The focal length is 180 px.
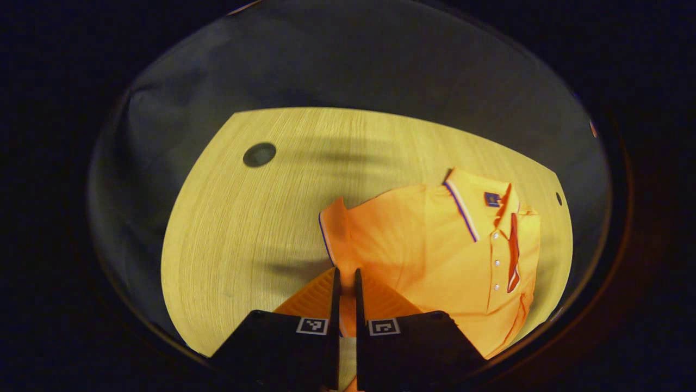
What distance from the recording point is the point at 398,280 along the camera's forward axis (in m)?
0.169

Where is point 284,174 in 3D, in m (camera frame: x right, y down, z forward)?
(-0.087, -0.039, 0.224)

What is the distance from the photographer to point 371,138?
0.266 metres

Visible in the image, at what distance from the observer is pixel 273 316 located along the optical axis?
6.5 cm

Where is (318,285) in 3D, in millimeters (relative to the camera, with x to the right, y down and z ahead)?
(-22, 72, 113)

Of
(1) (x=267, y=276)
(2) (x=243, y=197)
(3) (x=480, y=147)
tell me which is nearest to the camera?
(1) (x=267, y=276)

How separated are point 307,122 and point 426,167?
0.222 m

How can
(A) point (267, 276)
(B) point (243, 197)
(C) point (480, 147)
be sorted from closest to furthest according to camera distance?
(A) point (267, 276) < (B) point (243, 197) < (C) point (480, 147)

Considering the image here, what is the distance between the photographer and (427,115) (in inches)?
11.42

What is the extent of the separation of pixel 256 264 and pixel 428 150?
31.3 cm

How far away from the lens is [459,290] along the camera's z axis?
161 mm

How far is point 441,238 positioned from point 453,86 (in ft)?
0.958

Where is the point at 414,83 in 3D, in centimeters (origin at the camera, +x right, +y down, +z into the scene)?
(11.5, -22.9, 22.0)

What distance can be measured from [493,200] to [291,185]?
327 millimetres

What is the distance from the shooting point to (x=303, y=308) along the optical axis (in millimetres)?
81

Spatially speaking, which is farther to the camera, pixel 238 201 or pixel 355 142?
pixel 355 142

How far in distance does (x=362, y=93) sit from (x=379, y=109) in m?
0.054

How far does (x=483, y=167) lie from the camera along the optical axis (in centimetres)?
25.6

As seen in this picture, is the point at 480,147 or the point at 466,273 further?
the point at 480,147

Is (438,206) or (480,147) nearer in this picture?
(438,206)

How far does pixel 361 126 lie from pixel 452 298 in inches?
12.98

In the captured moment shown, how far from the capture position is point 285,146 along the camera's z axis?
24.9 cm

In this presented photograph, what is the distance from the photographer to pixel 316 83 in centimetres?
24.2
